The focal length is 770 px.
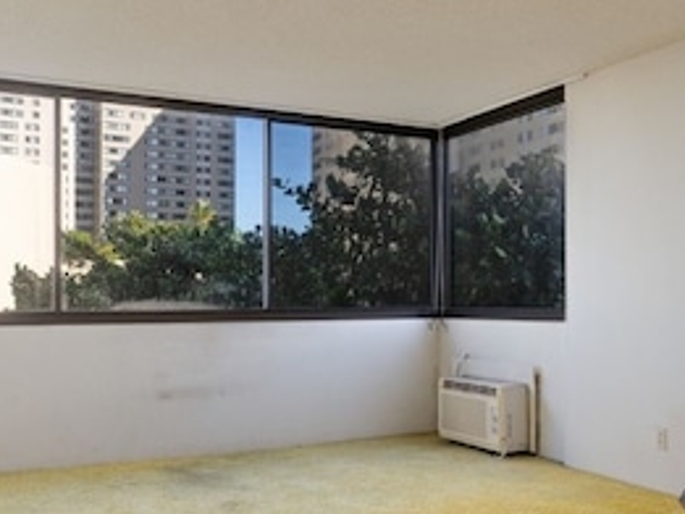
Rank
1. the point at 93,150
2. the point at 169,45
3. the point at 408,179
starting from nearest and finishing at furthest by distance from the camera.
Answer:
1. the point at 169,45
2. the point at 93,150
3. the point at 408,179

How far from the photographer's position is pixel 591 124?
15.4ft

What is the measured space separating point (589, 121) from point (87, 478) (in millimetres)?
3594

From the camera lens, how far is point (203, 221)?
522cm

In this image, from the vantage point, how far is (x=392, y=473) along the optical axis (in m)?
4.53

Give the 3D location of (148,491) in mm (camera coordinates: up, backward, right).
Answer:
(-1264, -4037, -1047)

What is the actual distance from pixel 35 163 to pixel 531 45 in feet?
9.74

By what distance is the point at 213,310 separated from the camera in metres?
5.19

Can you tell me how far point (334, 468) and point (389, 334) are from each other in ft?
4.55

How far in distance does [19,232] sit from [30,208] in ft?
0.52

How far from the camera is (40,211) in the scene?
4677mm

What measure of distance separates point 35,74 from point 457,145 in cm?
311

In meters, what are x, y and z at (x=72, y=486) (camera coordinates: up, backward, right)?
(-1.26, -4.11, -1.49)

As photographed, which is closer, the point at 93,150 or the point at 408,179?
the point at 93,150

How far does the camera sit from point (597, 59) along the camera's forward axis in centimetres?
445

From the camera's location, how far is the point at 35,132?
15.4ft

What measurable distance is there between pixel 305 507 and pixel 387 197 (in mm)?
2849

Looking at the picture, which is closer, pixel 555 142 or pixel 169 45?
pixel 169 45

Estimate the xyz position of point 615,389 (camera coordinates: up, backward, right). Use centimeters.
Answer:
(-77, -447, 155)

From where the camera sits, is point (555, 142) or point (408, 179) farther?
point (408, 179)

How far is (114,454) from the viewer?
15.5 feet

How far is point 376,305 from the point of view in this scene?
19.3 feet

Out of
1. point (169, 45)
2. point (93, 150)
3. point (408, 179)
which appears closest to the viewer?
point (169, 45)
